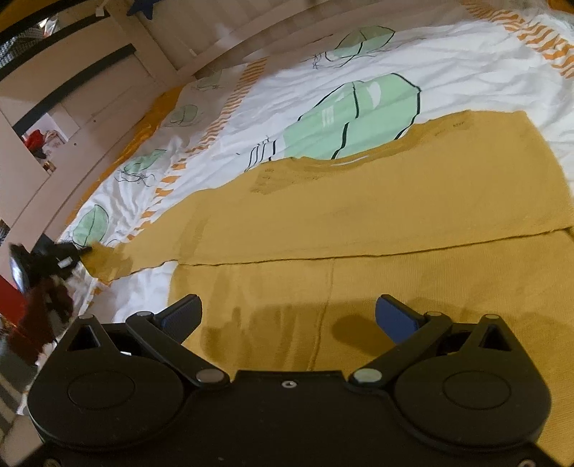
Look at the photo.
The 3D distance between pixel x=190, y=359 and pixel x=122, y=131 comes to 1.17 meters.
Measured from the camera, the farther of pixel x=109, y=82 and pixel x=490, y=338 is pixel x=109, y=82.
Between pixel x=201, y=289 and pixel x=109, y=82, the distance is 1.16 meters.
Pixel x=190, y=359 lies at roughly 0.06 meters from the camera.
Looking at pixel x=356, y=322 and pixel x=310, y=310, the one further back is pixel x=310, y=310.
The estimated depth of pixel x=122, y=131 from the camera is 0.89 meters.
